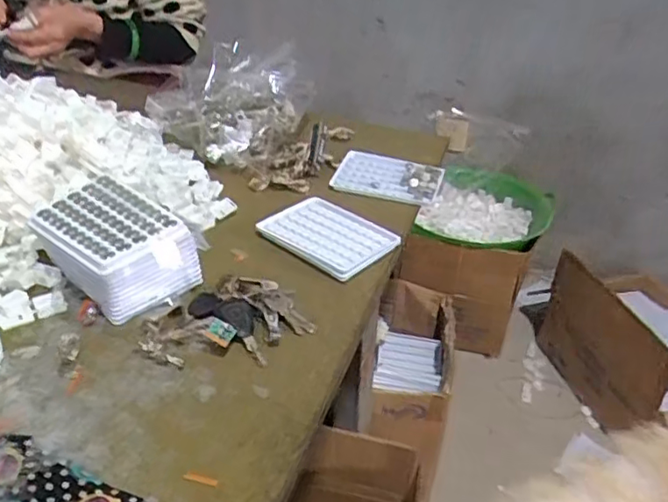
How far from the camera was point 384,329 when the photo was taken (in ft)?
3.983

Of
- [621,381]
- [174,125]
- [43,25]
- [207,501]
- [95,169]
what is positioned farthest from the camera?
[621,381]

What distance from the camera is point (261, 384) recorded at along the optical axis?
479mm

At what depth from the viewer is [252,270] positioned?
24.45 inches

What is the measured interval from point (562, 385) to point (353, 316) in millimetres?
1040

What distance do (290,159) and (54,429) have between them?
1.478 feet

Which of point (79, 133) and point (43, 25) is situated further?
point (43, 25)

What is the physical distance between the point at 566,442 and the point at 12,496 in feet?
3.908

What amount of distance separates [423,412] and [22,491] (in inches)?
27.79

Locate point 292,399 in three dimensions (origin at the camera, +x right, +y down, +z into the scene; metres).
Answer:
(-0.032, 0.116, 0.468)

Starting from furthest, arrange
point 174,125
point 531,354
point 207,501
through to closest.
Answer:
point 531,354 > point 174,125 > point 207,501

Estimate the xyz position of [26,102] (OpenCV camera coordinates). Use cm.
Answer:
(-34.5, -16.7, 67.4)

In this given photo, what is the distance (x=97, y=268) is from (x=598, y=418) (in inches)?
46.43

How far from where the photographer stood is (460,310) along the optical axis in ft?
4.586

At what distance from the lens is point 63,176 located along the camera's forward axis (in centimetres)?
67.8

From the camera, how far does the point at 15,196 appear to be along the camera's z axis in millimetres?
593

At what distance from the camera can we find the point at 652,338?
47.55 inches

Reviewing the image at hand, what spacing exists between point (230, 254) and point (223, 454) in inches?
9.85

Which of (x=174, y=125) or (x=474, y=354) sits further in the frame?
(x=474, y=354)

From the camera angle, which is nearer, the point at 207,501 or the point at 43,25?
the point at 207,501

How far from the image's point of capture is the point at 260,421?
44.9 centimetres

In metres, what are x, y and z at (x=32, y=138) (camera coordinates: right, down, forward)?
(-0.332, -0.124, 0.662)

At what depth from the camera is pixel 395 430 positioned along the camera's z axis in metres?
0.995
